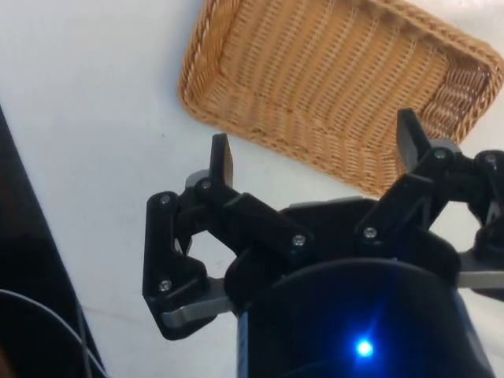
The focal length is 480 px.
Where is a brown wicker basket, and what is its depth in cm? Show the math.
Pixel: (309, 79)
Edge pixels: (200, 17), (467, 132)
Apparent span = √((467 − 200)² + (132 − 17)²) = 291 px
True span ≈ 29.5 cm
Depth = focal length × true span ÷ apparent span = 480 × 29.5 ÷ 291 = 48.7 cm
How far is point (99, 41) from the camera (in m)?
0.52
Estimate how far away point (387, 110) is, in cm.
54.7
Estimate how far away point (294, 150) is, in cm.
52.6
